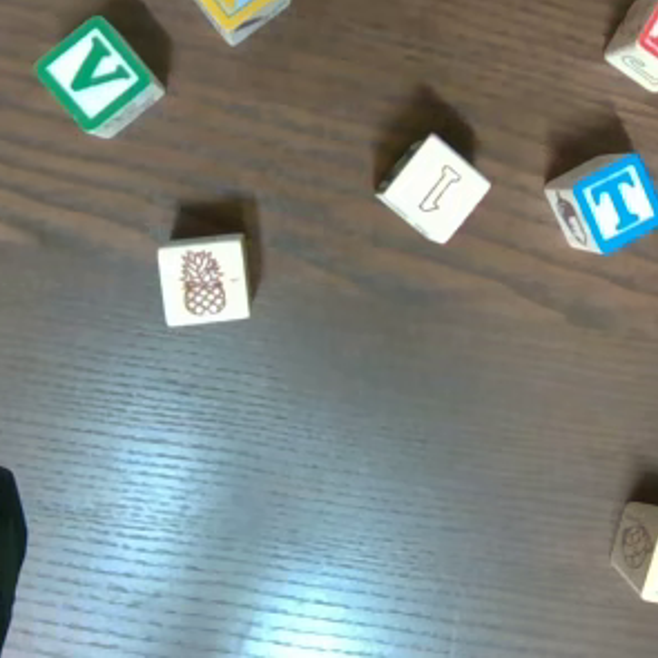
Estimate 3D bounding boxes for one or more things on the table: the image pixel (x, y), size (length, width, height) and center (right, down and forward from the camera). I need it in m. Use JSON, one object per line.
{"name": "wooden letter block", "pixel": [94, 74], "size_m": [0.033, 0.031, 0.031], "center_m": [-0.082, -0.090, 0.263]}

